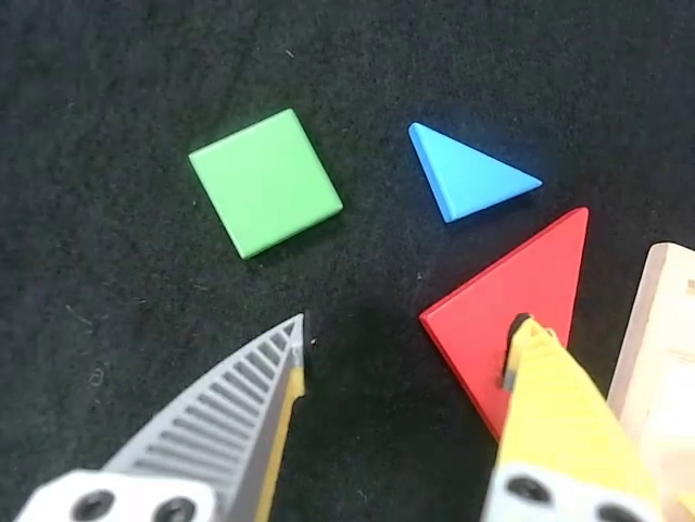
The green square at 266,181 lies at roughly 0.150m from the camera.
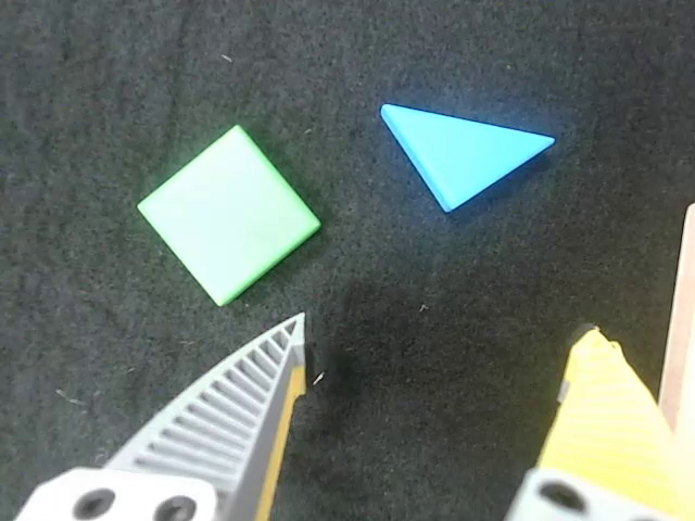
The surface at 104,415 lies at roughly 0.140m from the camera.
